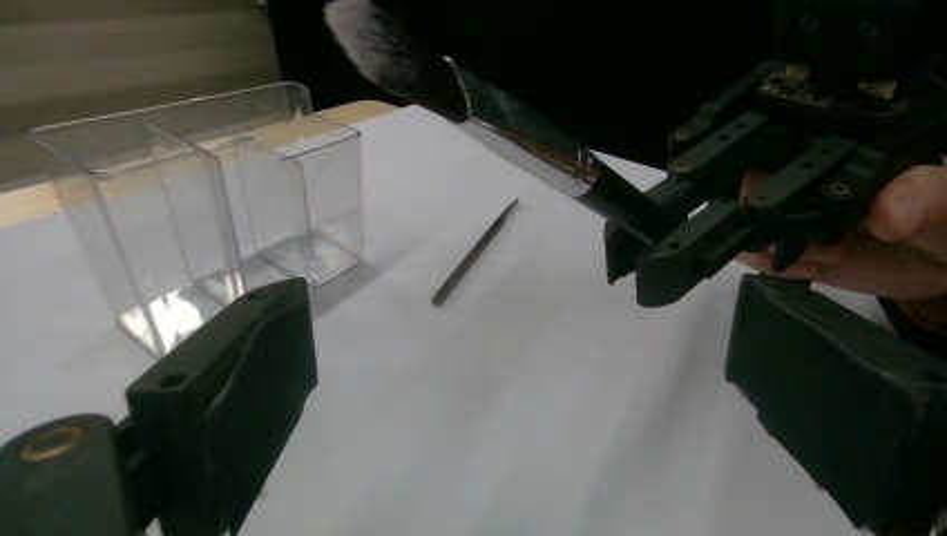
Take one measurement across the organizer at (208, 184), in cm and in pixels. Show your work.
Physical span ~ 13.7 cm
Edges: (83, 248), (356, 131)
Span in pixels = sqrt((356 - 83)**2 + (248 - 131)**2) = 297 px
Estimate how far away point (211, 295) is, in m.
0.225
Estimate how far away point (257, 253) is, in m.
0.237
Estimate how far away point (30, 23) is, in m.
1.055
